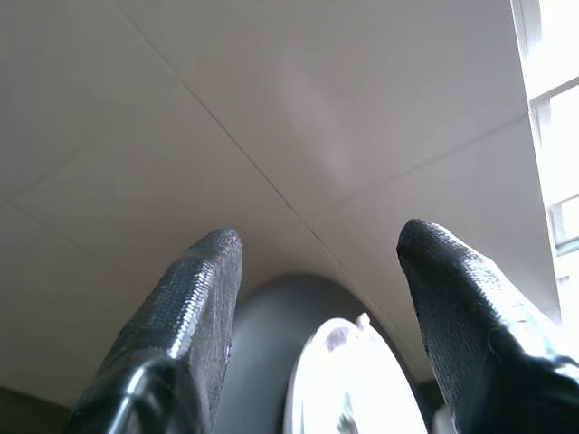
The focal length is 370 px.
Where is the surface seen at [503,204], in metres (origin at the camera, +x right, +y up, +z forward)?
(0.241, 0.010, 0.410)

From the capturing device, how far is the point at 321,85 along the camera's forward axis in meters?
0.30

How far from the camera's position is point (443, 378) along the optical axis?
7.8 cm

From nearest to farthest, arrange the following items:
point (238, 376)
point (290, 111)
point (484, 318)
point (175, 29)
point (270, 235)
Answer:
point (484, 318), point (238, 376), point (175, 29), point (290, 111), point (270, 235)

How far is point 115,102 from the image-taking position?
30.0cm

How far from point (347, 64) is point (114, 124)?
203 mm

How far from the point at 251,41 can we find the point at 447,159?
0.22m

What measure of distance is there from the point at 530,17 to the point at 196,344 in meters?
0.45

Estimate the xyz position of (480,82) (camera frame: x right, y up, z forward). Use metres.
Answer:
(0.163, 0.111, 0.309)

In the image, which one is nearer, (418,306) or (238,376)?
(418,306)

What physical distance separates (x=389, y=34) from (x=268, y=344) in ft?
0.81

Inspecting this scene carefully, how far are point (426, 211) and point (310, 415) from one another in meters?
0.28

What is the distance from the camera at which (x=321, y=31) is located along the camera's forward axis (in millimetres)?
272

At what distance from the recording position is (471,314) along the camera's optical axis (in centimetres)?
6.3

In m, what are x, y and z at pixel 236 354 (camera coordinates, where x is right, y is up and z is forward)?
(-0.033, -0.088, 0.227)

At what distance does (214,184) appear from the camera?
366 millimetres

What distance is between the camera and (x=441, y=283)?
0.07 meters

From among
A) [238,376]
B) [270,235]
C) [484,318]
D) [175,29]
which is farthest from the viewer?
[270,235]

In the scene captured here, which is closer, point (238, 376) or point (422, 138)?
point (238, 376)

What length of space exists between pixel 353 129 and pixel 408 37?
8.6 centimetres

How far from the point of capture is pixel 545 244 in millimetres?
466

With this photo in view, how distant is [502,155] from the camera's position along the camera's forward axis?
1.192 feet

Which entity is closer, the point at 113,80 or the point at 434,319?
the point at 434,319
